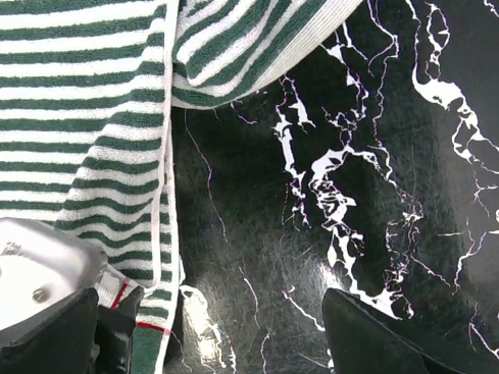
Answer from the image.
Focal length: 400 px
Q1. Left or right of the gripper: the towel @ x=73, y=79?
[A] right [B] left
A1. B

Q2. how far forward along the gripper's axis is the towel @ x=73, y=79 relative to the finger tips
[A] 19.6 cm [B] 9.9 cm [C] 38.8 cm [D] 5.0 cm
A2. A

